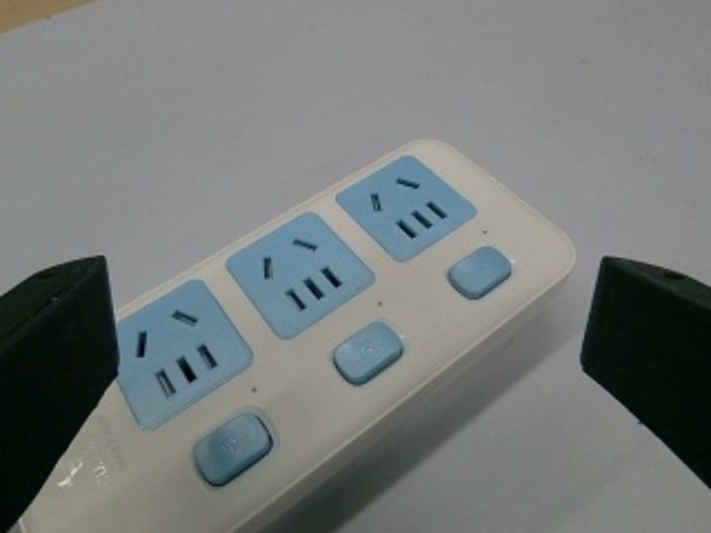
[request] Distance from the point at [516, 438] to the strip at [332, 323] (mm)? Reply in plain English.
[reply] Estimated: 66 mm.
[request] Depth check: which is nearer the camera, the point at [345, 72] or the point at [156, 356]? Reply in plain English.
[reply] Should be the point at [156, 356].
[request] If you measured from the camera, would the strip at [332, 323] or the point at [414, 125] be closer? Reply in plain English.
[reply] The strip at [332, 323] is nearer the lens.
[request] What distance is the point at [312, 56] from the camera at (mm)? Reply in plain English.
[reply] It's 250 mm away.
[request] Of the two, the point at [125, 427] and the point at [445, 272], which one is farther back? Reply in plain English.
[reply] The point at [445, 272] is farther.
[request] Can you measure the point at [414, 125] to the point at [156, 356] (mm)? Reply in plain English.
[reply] Estimated: 152 mm.
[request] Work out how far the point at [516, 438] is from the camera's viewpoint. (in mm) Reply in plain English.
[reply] That's 147 mm.
